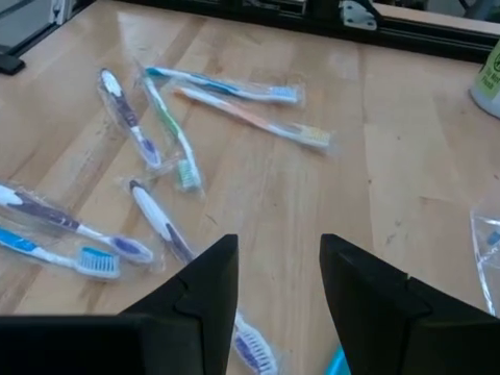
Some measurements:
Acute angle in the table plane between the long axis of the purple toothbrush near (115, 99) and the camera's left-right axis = 59°
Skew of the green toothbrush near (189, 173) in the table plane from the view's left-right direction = 67°
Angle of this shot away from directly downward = 42°
